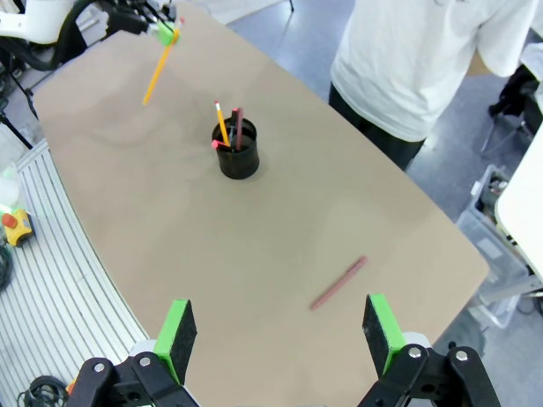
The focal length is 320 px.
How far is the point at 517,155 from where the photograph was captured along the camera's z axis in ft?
5.679

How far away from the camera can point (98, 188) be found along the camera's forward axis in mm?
643

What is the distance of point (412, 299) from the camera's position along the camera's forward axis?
54.1cm

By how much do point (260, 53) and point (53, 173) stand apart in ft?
2.297

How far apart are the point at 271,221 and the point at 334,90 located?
535 mm

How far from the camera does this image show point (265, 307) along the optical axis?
545mm

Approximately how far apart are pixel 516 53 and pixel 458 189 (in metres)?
1.320

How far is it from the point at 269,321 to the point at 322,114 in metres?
0.458

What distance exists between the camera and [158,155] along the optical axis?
67.2 cm

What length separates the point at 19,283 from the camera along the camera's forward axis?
2.245ft

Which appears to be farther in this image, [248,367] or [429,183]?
[429,183]

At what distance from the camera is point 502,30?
17.20 inches

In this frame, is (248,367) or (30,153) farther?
(30,153)

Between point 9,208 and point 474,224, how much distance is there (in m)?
1.958

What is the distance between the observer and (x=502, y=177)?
1429mm

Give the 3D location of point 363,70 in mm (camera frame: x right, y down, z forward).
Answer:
(232, -340, 743)

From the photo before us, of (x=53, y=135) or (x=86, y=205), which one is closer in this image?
(x=86, y=205)

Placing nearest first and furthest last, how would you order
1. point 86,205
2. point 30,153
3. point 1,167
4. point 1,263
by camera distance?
point 86,205, point 1,263, point 30,153, point 1,167

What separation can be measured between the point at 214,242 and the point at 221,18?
235.4 centimetres

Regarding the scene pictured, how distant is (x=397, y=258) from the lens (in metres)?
0.573

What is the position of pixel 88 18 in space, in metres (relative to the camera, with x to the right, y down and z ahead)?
(-1.771, -1.816, 2.381)

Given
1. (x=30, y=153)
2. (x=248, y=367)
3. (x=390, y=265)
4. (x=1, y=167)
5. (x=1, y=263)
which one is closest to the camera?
(x=248, y=367)

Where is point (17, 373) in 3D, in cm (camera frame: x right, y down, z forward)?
(-70.3, 45.7, 58.4)
